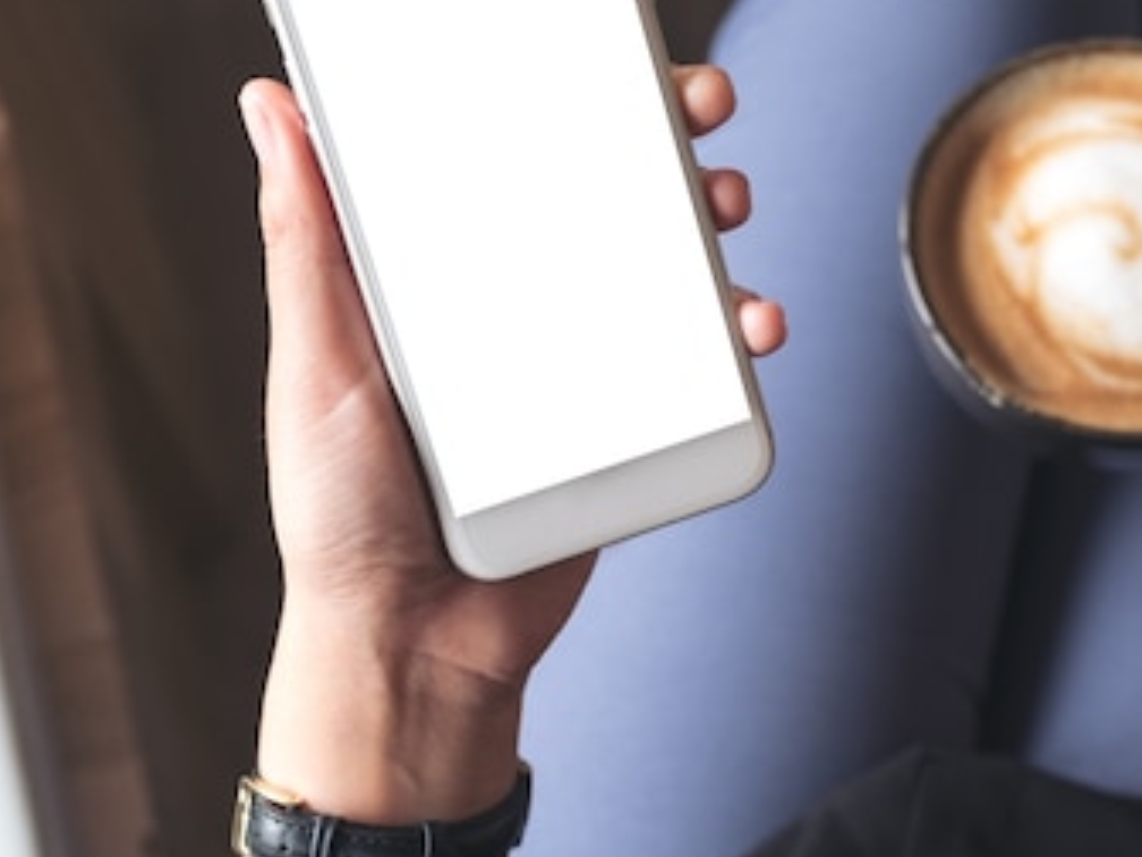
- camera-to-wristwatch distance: 57.7 cm.
